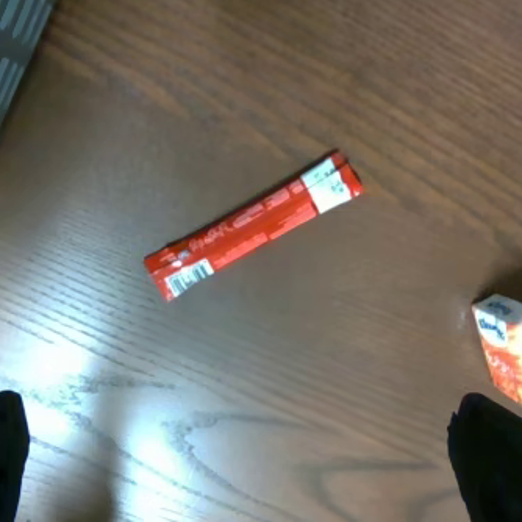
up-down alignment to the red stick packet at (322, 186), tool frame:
Down: 4.9 centimeters.
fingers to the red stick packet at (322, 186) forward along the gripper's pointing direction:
26.3 centimeters.
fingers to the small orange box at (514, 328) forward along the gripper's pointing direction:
20.9 centimeters.
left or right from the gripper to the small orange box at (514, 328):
Right.
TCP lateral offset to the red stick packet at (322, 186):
Right: 6.1 centimeters.
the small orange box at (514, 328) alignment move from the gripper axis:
Right: 18.9 centimeters, down: 13.0 centimeters.
